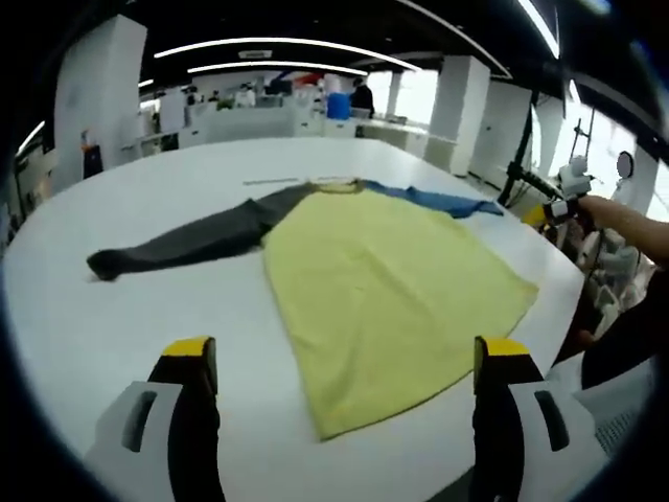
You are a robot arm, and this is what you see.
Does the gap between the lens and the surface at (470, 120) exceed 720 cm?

Nope

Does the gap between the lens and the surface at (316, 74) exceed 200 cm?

Yep

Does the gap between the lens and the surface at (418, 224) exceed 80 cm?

Nope

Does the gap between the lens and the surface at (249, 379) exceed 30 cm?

Nope

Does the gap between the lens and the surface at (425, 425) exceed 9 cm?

Yep

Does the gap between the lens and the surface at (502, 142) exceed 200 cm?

Yep

